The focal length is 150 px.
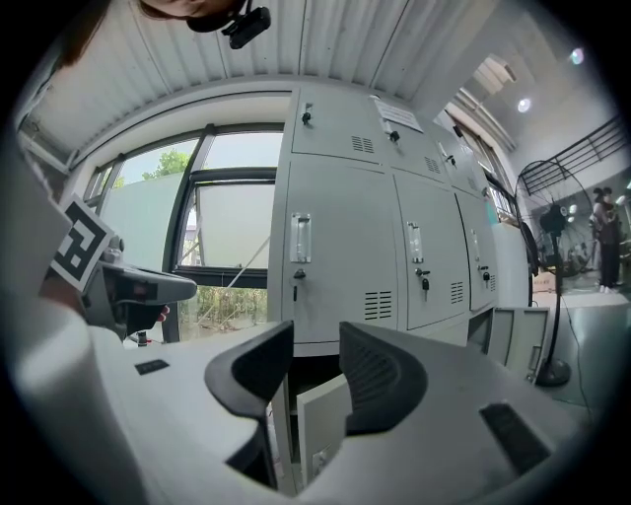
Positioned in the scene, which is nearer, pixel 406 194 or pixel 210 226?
pixel 406 194

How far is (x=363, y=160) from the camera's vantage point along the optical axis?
14.80 inches

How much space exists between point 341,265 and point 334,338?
0.157 m

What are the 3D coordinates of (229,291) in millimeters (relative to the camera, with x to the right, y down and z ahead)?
(-716, 347, 1088)

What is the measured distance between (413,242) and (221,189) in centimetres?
148.0

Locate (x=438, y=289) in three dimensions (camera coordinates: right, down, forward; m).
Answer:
(0.340, 0.113, 0.338)

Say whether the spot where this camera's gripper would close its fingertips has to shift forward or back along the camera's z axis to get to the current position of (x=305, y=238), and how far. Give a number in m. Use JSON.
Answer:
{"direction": "forward", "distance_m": 0.205}

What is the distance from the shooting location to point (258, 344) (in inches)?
2.54

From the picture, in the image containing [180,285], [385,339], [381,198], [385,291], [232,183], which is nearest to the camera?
[385,339]

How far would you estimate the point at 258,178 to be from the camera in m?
1.140

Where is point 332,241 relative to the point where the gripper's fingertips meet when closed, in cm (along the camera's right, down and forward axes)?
(4.2, -7.1, 21.4)

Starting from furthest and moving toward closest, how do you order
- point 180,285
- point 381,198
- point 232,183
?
point 232,183 > point 381,198 > point 180,285

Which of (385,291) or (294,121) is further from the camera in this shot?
(294,121)

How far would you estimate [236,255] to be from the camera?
1.146 m

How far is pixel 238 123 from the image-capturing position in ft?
3.981

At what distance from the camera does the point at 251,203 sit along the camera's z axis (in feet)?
3.896

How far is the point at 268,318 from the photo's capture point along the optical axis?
274mm

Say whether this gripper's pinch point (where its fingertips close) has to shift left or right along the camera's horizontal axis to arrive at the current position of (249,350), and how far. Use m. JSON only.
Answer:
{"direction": "left", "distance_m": 0.024}

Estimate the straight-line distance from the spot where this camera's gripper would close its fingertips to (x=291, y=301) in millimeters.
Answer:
192

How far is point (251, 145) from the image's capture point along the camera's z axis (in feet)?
4.147

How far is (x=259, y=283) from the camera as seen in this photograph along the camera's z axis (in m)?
0.964

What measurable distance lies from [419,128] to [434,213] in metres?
0.441

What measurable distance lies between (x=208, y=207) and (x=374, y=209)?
1.409 meters

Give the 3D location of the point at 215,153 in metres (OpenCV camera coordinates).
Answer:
(-1.055, -1.001, 1.206)

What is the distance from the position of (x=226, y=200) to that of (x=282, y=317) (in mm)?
1284

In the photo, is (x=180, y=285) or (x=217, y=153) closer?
(x=180, y=285)

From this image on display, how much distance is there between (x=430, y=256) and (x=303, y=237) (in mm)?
349
